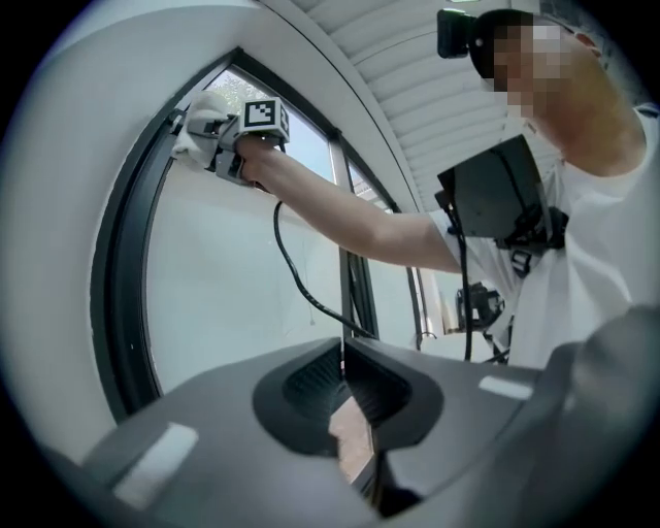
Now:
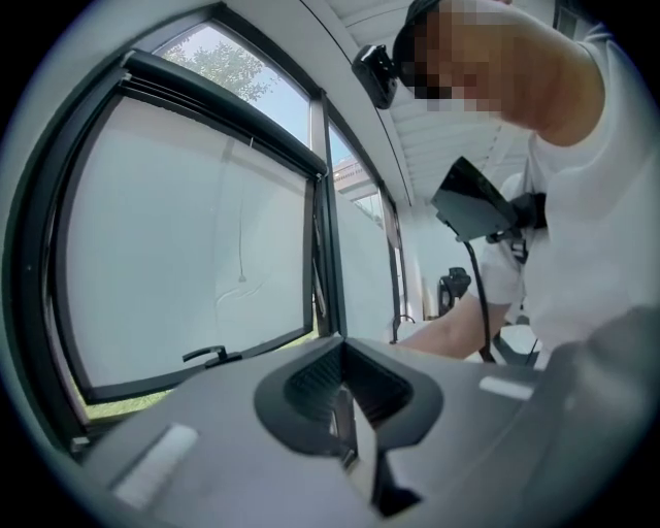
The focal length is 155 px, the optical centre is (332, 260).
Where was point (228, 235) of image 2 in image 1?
[287, 281]
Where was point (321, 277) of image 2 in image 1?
[358, 309]
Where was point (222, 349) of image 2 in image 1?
hidden
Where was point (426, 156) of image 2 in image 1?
[433, 176]
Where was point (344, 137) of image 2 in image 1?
[359, 169]
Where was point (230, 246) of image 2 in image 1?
[290, 290]
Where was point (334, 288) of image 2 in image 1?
[370, 315]
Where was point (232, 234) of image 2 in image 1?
[290, 280]
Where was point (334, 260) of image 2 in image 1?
[368, 292]
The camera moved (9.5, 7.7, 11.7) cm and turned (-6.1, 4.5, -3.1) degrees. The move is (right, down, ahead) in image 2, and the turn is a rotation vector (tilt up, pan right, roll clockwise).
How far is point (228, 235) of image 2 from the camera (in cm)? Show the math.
Match in image 1: (287, 281)
Lens distortion: too large to triangulate
Depth: about 37.7 cm
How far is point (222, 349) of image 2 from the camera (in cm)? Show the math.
Match in image 1: hidden, so can't triangulate
Depth: about 31.6 cm
